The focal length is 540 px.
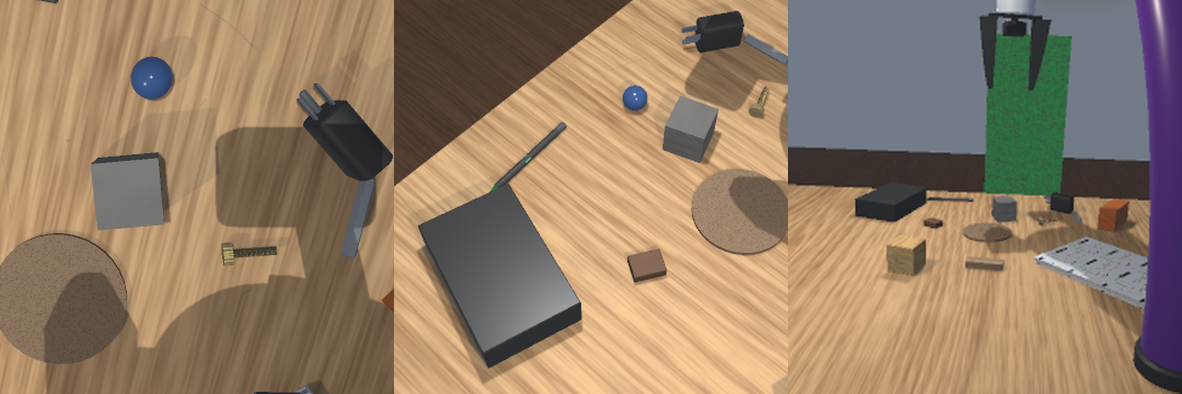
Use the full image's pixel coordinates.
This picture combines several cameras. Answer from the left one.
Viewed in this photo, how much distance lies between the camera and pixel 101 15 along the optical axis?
32.9 cm

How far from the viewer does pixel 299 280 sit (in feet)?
1.202

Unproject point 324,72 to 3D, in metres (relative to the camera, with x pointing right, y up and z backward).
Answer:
(0.079, 0.077, -0.344)

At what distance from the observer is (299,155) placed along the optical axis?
0.352 meters

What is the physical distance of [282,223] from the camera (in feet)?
1.177

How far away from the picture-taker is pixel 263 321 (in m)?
0.369

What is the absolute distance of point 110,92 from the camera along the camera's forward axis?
0.337m

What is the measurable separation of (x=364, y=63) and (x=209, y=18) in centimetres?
10.0

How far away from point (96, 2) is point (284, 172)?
159 millimetres

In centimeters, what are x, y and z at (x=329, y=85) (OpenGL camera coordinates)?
(8.2, 6.9, -34.6)

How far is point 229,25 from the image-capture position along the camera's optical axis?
13.21 inches

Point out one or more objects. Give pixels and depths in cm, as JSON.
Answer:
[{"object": "ball", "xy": [151, 78], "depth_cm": 31.2}, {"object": "coaster", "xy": [59, 298], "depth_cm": 35.3}, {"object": "plug", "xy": [345, 136], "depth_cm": 31.3}, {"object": "bolt", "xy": [254, 251], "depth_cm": 35.0}, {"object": "block", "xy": [127, 190], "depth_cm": 30.9}]

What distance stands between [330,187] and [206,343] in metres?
0.133

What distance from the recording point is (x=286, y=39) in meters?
0.339
